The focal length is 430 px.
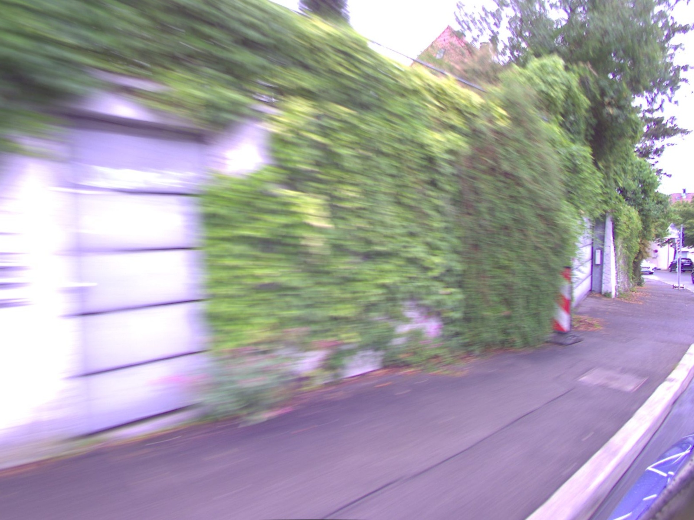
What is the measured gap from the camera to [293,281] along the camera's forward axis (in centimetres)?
387

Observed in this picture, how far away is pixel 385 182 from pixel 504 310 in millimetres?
2650

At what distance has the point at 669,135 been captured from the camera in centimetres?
2514

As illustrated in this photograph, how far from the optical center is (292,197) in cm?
377

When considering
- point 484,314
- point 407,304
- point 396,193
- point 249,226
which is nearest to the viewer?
point 249,226

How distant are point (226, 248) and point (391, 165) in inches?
83.3

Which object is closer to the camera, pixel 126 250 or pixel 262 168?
pixel 126 250

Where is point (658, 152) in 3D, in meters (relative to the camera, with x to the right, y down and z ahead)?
(15.83, -5.28, 23.13)

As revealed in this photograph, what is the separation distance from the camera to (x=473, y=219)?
228 inches

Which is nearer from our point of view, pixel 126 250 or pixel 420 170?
pixel 126 250

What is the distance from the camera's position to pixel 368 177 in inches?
175

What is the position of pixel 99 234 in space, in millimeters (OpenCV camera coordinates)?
(-1780, -176, 2972)

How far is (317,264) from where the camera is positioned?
14.0ft

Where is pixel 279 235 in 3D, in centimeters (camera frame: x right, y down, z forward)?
(-61, -21, 385)

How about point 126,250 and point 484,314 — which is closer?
point 126,250

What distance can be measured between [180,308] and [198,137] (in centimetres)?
140

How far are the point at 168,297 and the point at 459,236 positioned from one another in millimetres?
3757

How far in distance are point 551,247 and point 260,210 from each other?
4.73 meters

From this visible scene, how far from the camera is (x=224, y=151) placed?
142 inches

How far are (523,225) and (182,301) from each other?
15.3 feet

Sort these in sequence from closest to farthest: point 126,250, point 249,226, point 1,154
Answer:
point 1,154, point 126,250, point 249,226

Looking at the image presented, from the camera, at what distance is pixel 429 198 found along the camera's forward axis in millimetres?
5349

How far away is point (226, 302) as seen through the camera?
11.6ft
